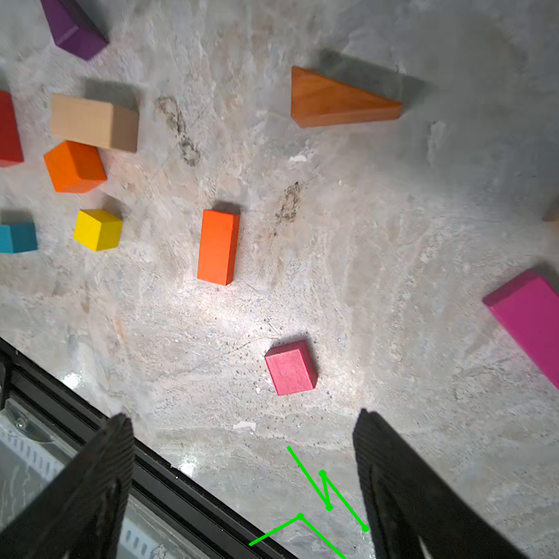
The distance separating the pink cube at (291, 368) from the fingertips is 137 mm.
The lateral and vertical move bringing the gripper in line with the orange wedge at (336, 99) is 54 mm right and 92 mm up.
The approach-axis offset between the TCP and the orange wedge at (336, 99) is 141 mm.
